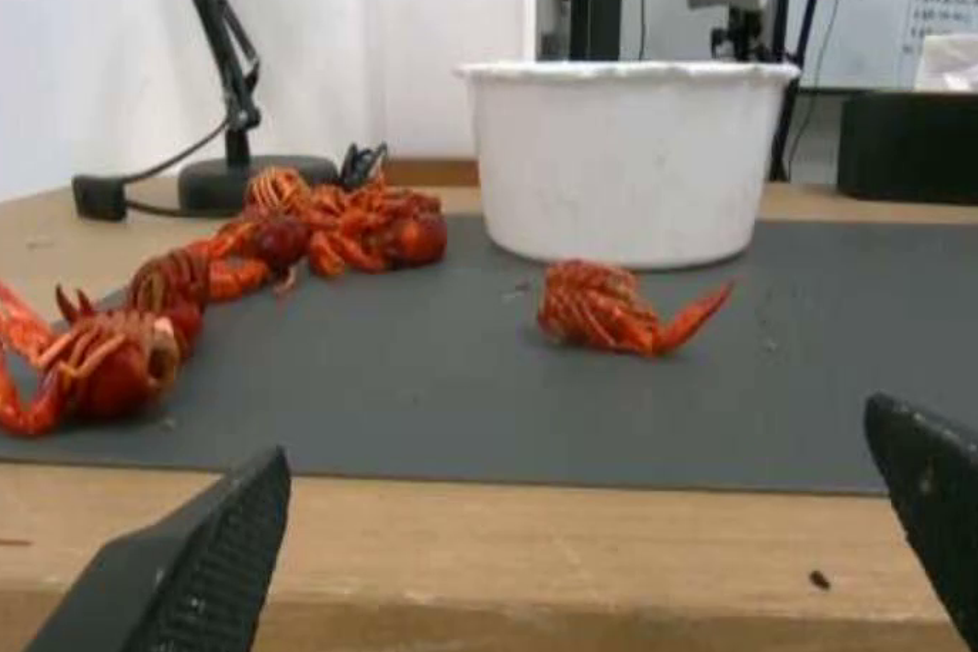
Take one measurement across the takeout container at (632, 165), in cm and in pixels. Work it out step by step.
Physical span ≈ 18.0 cm
Opposite edges: (481, 164), (768, 166)
Apparent span = √((768 − 481)² + (166 − 164)²) = 287 px
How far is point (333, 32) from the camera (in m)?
0.75
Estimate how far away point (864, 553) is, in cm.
18.0
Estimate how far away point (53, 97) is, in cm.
78.3
